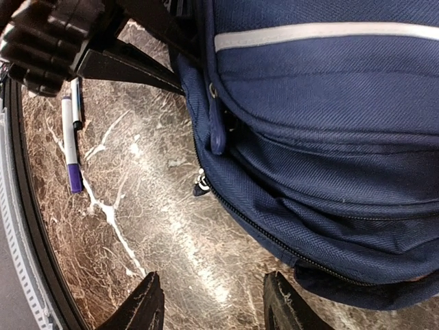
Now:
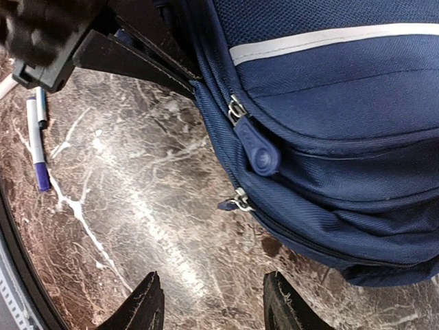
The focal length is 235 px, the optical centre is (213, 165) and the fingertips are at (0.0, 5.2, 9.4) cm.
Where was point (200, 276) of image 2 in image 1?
[235, 292]
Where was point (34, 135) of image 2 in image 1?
[68, 135]
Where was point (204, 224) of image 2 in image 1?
[243, 239]
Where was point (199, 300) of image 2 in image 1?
[231, 315]
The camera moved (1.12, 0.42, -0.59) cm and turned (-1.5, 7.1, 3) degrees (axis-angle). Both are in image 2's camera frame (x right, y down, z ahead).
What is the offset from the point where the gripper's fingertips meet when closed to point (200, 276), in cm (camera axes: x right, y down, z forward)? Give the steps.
Match in image 1: (235, 292)
Lens distortion: too large to triangulate
Estimated depth ≈ 16.8 cm
Right of the camera ≈ -1.0 cm
Down from the camera ≈ 8.6 cm
Offset = (right, down, depth) - fingertips = (-1.0, 8.6, 16.8) - (0.0, 5.2, 9.4) = (-1.0, 3.4, 7.4) cm
If I closed now, would that point be between the fingertips? no
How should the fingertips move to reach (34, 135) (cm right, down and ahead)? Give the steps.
Match in image 1: (68, 135)
Lens distortion: too large to triangulate
Estimated depth ≈ 21.2 cm
Right of the camera ≈ -20.3 cm
Down from the camera ≈ -3.4 cm
Offset = (right, down, depth) - fingertips = (-20.3, -3.4, 21.2) - (0.0, 5.2, 9.4) = (-20.3, -8.6, 11.8) cm
If I closed now, would that point be between the fingertips? no
